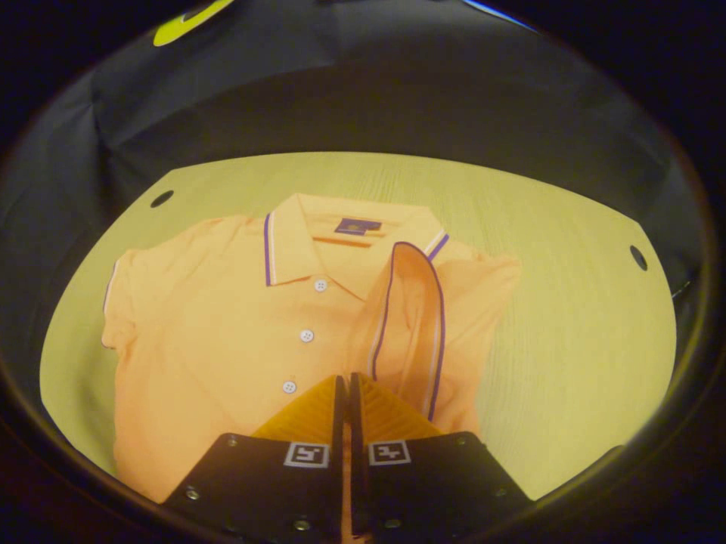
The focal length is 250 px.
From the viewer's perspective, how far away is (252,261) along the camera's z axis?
0.23 metres

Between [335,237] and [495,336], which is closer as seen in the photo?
[495,336]

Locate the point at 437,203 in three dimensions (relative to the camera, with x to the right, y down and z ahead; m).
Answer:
(0.090, -0.094, 0.281)

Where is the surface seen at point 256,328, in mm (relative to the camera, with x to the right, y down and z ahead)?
(-85, 50, 183)

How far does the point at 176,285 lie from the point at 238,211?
0.14m

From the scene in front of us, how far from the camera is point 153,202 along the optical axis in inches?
14.54

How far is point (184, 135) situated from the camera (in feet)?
1.21

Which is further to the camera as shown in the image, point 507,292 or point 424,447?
point 507,292

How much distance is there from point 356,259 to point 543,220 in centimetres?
25.5

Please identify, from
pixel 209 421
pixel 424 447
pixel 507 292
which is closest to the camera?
pixel 424 447

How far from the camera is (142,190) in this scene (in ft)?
1.69

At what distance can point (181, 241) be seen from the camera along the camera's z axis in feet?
0.80

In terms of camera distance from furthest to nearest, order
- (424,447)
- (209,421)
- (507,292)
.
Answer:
(507,292), (209,421), (424,447)

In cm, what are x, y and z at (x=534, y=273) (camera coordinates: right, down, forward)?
(17.0, -0.4, 20.5)

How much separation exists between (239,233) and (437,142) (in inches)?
13.04

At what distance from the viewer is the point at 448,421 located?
0.435ft

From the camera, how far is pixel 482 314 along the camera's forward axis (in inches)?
7.10

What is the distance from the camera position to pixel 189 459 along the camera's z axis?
3.97 inches

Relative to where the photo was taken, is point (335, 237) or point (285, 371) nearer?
point (285, 371)

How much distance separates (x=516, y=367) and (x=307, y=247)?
0.22 metres

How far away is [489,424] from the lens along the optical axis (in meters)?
0.13

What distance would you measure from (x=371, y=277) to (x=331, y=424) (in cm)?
13.8

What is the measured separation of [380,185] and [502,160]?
0.23m
